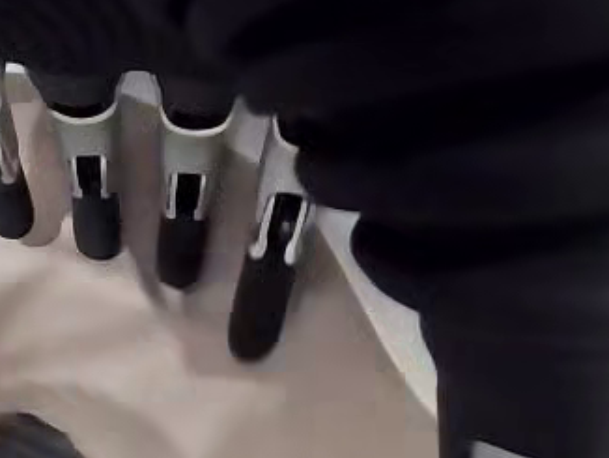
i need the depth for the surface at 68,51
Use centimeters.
7.8 centimeters.
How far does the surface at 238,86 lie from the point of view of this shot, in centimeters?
6.9 centimeters.
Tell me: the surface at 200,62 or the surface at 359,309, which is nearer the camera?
The surface at 200,62.
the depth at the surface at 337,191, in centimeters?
6.7 centimeters.
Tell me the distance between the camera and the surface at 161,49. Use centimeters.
7.8 centimeters.
